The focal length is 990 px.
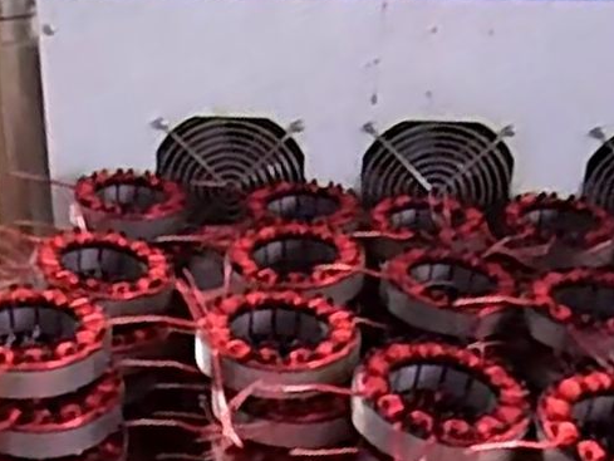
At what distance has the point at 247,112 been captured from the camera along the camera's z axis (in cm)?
75.8

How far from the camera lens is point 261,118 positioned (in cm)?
75.8

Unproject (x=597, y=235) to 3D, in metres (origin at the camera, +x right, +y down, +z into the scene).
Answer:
(0.204, 0.005, 0.716)

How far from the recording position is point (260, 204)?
72.3 centimetres

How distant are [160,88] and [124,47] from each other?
0.040m

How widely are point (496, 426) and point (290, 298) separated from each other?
151 mm

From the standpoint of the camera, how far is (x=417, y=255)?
2.172 feet

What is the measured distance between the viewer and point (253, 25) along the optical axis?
2.415 ft

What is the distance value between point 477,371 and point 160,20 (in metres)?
0.369

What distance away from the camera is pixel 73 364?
20.33 inches

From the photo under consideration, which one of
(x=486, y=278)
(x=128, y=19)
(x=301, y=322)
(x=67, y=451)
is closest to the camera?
(x=67, y=451)

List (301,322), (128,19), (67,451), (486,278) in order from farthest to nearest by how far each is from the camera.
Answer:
(128,19) → (486,278) → (301,322) → (67,451)

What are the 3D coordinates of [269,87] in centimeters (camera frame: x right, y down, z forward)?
(-3.0, -10.7, 75.1)

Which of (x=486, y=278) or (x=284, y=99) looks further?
(x=284, y=99)

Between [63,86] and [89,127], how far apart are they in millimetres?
37

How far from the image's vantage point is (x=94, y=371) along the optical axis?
51.7 centimetres

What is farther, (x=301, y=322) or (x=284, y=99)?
(x=284, y=99)

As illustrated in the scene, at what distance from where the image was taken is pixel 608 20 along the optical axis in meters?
0.731

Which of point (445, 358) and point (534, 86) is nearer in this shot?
point (445, 358)

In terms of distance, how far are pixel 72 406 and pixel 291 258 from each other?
0.677 feet

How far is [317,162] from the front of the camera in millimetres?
764

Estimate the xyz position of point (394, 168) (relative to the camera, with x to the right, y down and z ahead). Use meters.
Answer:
(0.066, -0.047, 0.772)

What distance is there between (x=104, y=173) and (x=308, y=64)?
17.3cm
